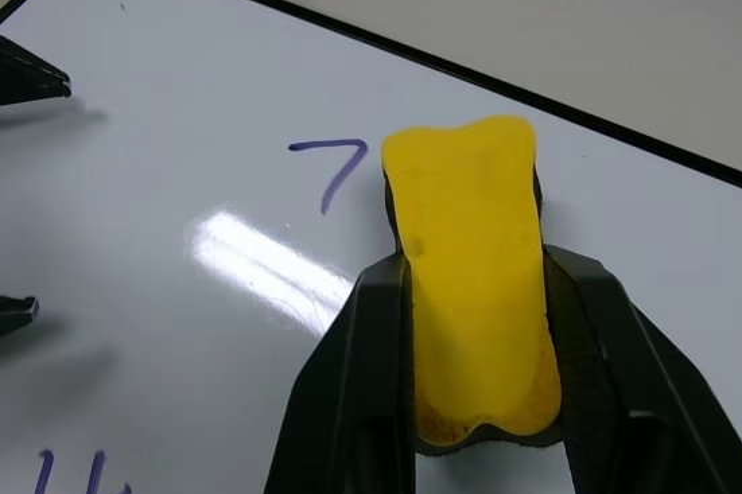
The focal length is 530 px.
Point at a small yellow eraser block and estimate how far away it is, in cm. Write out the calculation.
Position in the image: (462, 181)
Opposite edges: (456, 129), (493, 423)
Size in pixels = sqrt((493 - 456)^2 + (423 - 129)^2) = 296 px
Real size: about 5.9 cm
Depth = focal length * real size / size in pixels = 530 * 5.9 / 296 = 10.6 cm
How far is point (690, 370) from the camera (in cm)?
6.9
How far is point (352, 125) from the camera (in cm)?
14.6
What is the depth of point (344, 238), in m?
0.134
